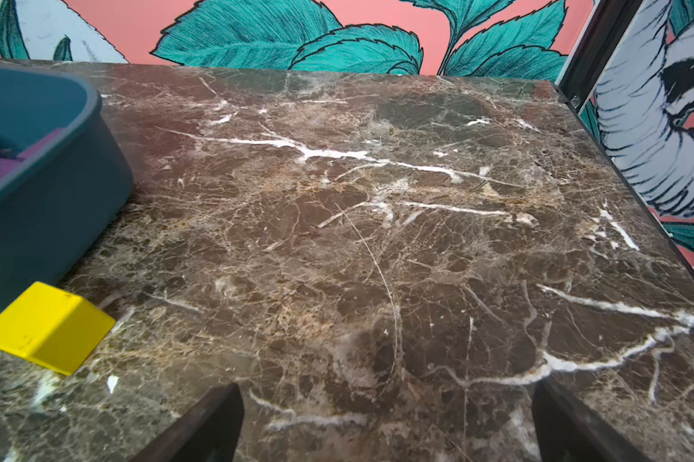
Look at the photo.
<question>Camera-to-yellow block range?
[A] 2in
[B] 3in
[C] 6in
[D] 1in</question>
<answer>C</answer>
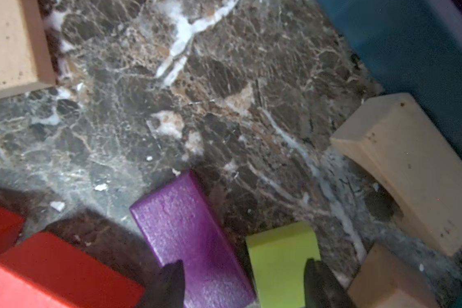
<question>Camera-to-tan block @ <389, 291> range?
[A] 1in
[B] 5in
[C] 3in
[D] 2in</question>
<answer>B</answer>
